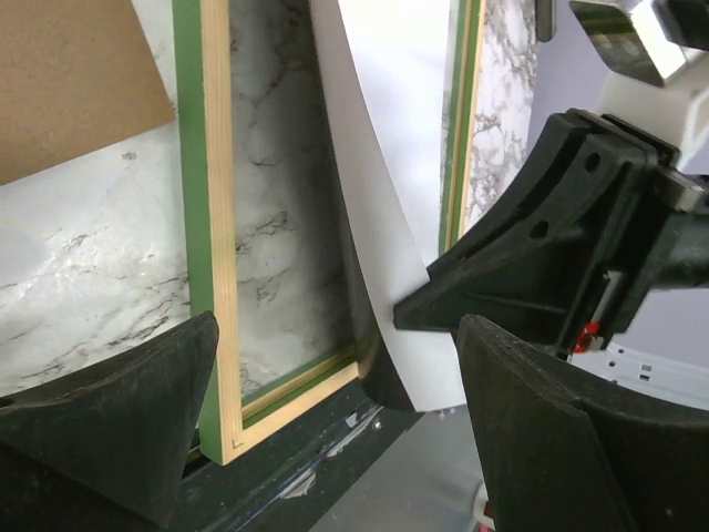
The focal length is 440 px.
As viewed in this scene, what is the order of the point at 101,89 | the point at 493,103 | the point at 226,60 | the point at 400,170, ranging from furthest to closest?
1. the point at 493,103
2. the point at 400,170
3. the point at 226,60
4. the point at 101,89

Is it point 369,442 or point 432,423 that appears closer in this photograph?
point 369,442

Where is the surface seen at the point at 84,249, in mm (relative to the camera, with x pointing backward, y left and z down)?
(-179, 113, -9)

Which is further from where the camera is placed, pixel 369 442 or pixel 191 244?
pixel 369 442

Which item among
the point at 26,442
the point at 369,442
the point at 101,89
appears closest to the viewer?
the point at 26,442

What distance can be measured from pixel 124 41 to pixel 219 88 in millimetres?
40

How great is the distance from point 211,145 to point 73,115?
0.053 m

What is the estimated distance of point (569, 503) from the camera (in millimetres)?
74

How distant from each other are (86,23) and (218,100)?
0.178 ft

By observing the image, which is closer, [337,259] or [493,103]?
[337,259]

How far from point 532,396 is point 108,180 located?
18.1 centimetres

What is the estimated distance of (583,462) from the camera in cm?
6.9

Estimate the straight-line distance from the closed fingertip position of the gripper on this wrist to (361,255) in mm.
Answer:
72

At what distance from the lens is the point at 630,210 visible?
0.562ft

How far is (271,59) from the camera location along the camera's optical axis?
24.2 centimetres

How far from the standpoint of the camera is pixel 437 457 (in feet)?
1.997

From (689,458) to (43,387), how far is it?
107 mm

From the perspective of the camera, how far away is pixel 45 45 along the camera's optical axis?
0.510 feet

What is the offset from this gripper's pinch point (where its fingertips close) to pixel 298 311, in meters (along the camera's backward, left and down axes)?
(-0.153, 0.035, 0.009)

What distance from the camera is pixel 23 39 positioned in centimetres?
15.0

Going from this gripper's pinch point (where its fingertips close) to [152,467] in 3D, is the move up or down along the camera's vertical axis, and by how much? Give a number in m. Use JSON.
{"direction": "down", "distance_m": 0.027}

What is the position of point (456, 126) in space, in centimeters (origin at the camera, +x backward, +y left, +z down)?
(-44.7, -10.3, -14.9)

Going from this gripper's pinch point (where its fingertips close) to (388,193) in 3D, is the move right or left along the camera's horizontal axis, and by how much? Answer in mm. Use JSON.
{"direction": "right", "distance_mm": 21}

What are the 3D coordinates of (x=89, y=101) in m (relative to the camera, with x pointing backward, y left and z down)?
(-0.167, 0.104, -0.066)

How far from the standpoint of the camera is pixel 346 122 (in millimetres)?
200

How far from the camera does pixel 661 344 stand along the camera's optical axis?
2.273 feet

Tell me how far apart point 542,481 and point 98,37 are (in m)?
0.209
